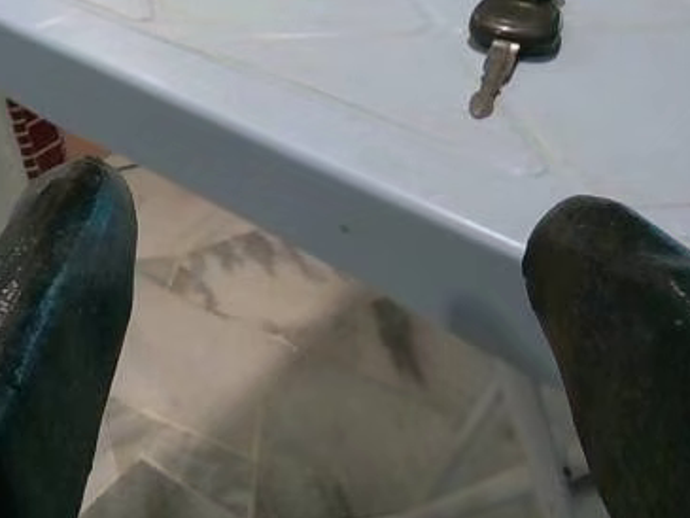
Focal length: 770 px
Where along the depth axis is the black-headed key @ (509, 25), counting from the camera?
Options: 273 millimetres | 464 millimetres | 160 millimetres
273 millimetres
Please determine whether the surface at (346, 0) is closer to the camera than the surface at (207, 258).
Options: Yes | No
Yes
Work out how far the surface at (301, 120) is from the black-headed key @ (509, 25).
Options: 60 millimetres | 41 millimetres | 87 millimetres
87 millimetres
what depth is the surface at (551, 509) at
Options: 576 millimetres | 1191 millimetres | 2459 millimetres
576 millimetres
How far is the surface at (276, 494) from me, looking through this camera?
Options: 1602 millimetres | 547 millimetres | 936 millimetres
936 millimetres
How far into the scene is the surface at (619, 36), counting from the camera?
Options: 156 millimetres | 290 millimetres
290 millimetres
Tell me the distance from the camera to the surface at (581, 91).
Options: 526 millimetres | 261 millimetres
261 millimetres
The surface at (301, 120) — depth?
Options: 139 millimetres | 246 millimetres
246 millimetres
